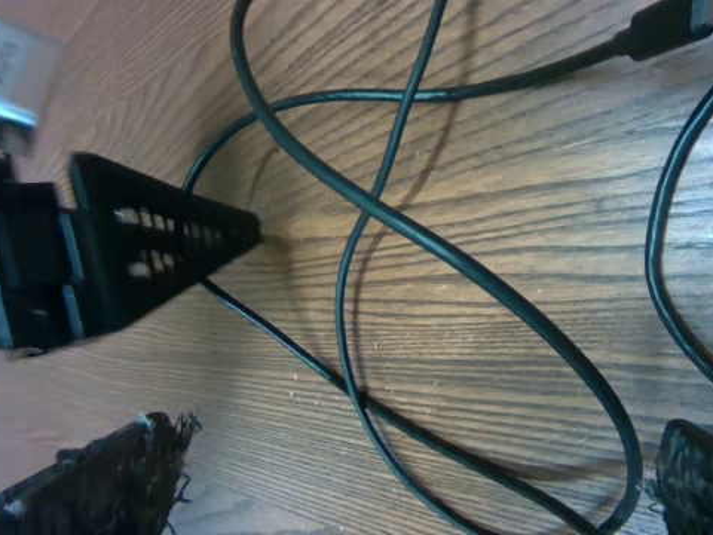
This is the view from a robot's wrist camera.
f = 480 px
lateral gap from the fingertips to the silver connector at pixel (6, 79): 16.3 centimeters to the left
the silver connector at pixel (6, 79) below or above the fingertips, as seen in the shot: above
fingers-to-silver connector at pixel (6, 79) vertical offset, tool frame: 6.0 centimeters up
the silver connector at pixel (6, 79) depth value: 18.5 centimeters
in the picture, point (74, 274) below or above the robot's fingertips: above
